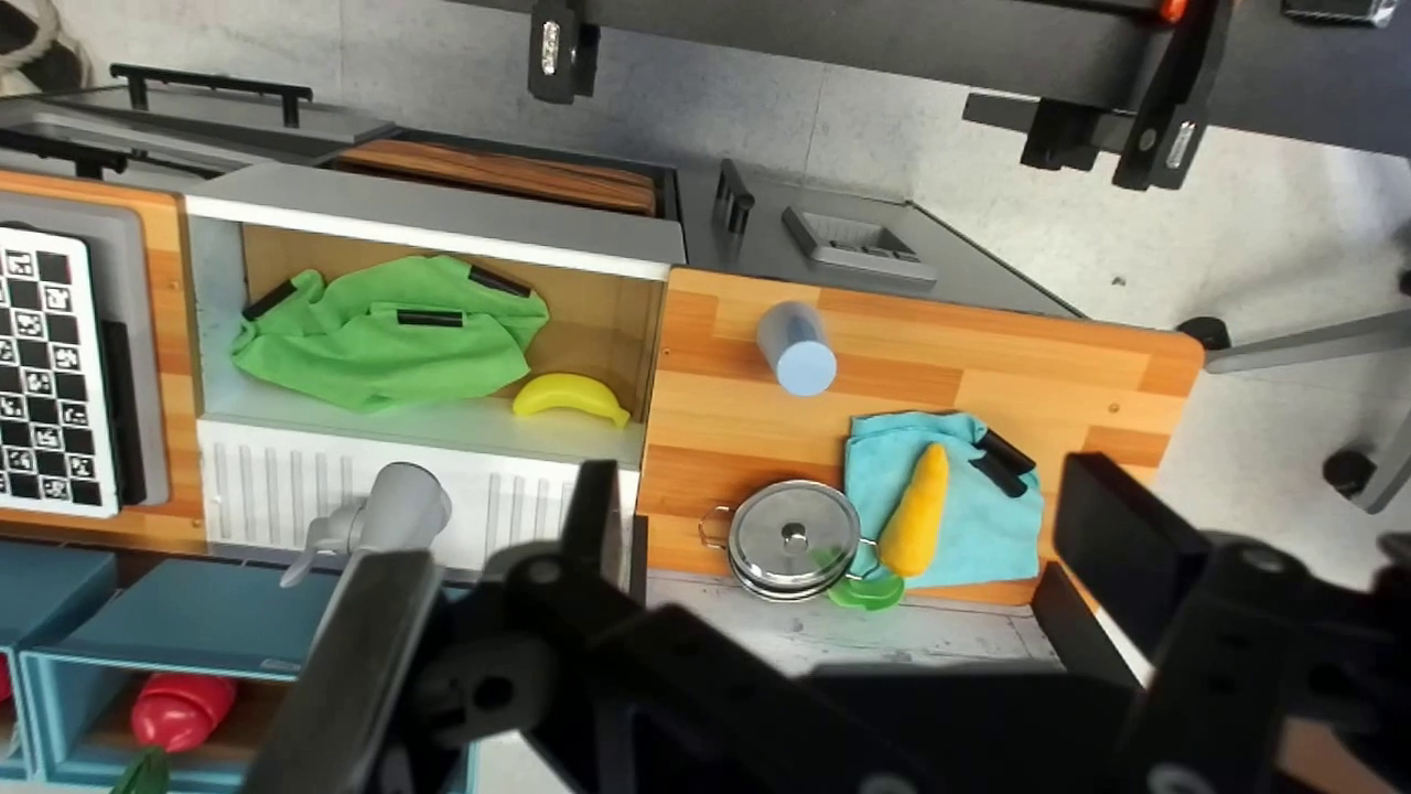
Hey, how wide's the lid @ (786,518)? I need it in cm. 10.1 cm
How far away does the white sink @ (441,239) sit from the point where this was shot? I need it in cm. 56.6 cm
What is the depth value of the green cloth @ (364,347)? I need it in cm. 64.3 cm
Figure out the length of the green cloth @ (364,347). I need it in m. 0.254 m
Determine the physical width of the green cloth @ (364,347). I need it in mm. 113 mm
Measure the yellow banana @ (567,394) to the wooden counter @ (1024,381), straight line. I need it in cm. 35.5 cm
